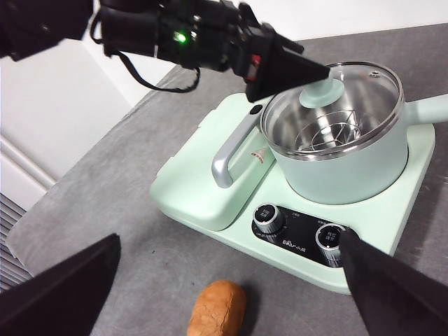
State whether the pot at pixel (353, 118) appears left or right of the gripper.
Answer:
right
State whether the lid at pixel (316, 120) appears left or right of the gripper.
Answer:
right
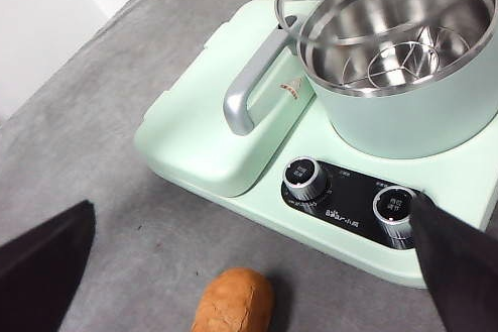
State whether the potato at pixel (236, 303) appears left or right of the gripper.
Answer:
left
